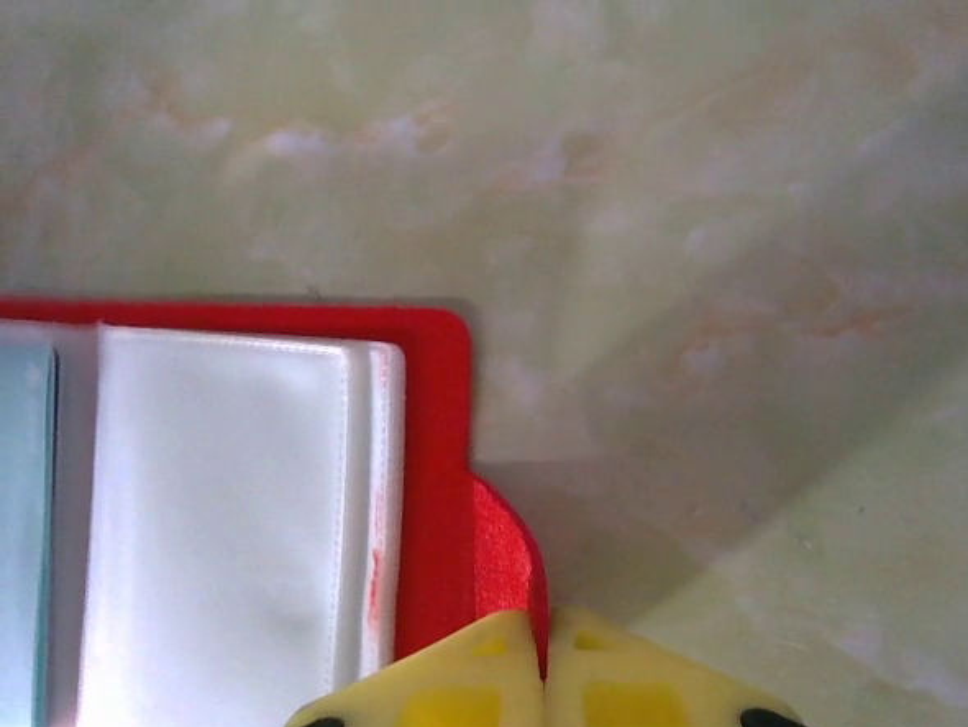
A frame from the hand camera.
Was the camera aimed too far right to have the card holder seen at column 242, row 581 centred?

yes

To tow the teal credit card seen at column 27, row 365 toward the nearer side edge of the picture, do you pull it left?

yes

